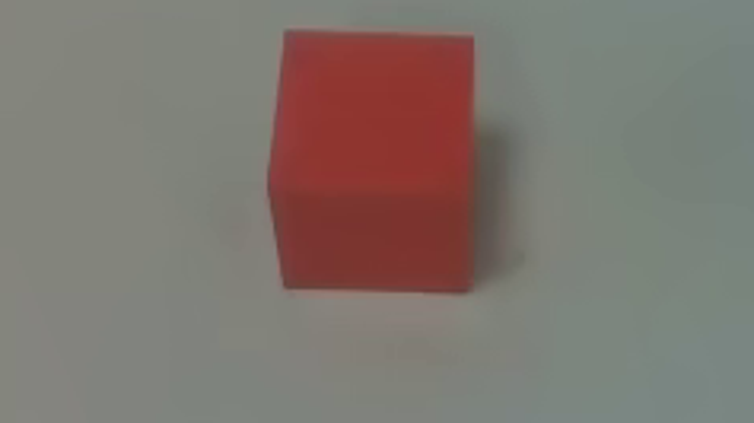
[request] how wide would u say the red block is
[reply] I'd put it at 4.0 cm.
